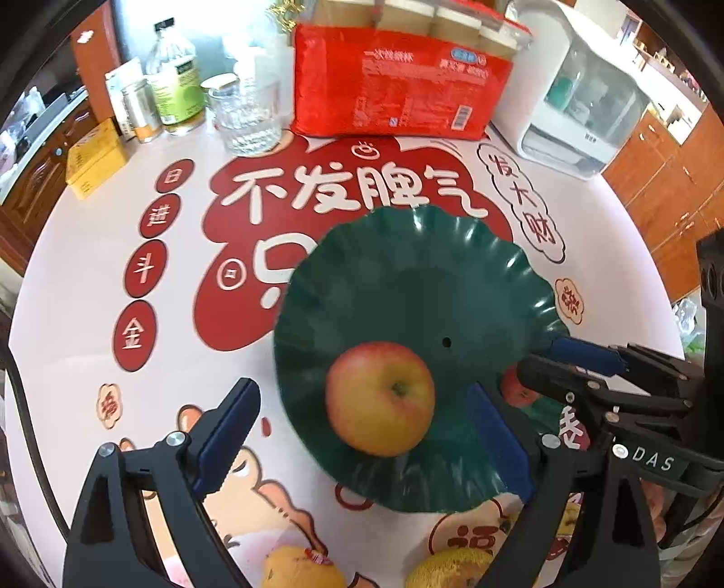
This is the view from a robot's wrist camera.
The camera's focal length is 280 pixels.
[request] At what distance from the camera does the dark green scalloped plate @ (407, 280) appear? Round it.
[reply] I'd say 0.22 metres.
[request] Between the red-yellow apple @ (380, 398) and the red packet @ (398, 81), what's closest to the camera?
[reply] The red-yellow apple is nearer.
[request] ok so the surface at (198, 372) and the surface at (251, 395), which one is further away from the camera in this shot
[reply] It's the surface at (198, 372).
[request] Please report the distance between the lens and the surface at (227, 372). Round it.
[reply] That's 0.18 metres.
[request] What is the distance between the camera and the surface at (371, 420)? Round it.
[reply] The depth is 0.13 metres.
[request] What is the depth value of the surface at (508, 214)? Round it.
[reply] 0.28 metres from the camera.
[request] Verify: the surface at (307, 376) has smaller depth from the camera than the surface at (573, 230). Reply YES or NO.
[reply] YES
